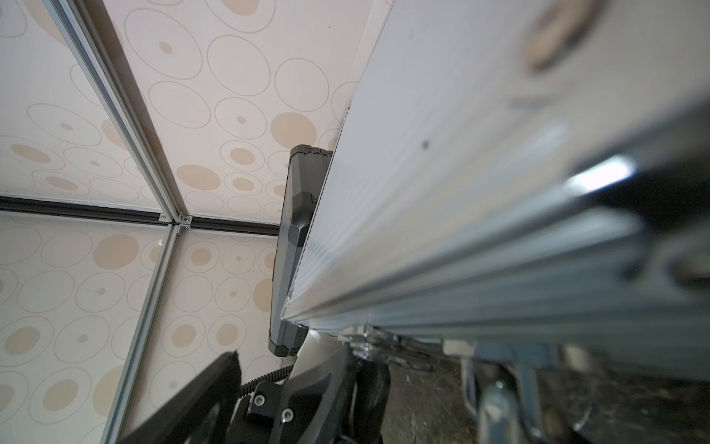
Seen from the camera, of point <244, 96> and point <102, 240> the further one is point <102, 240>.
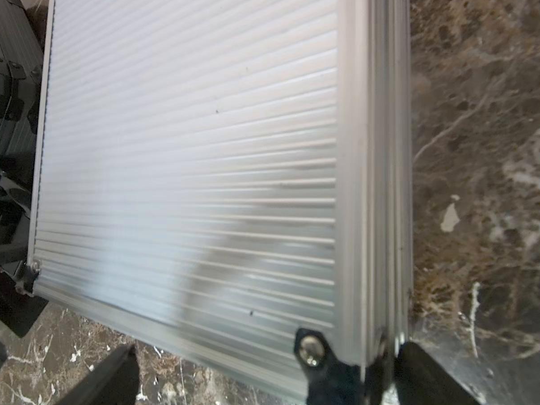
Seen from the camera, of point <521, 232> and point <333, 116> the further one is point <521, 232>.
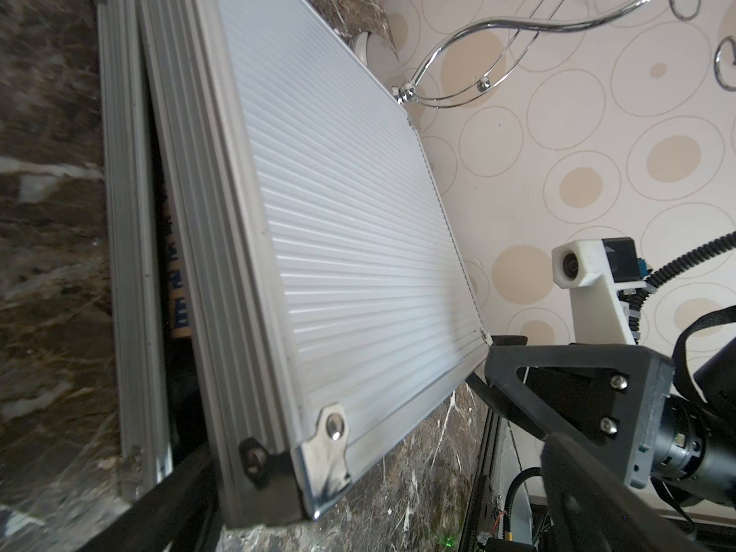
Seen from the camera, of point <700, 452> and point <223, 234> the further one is point <700, 452>.
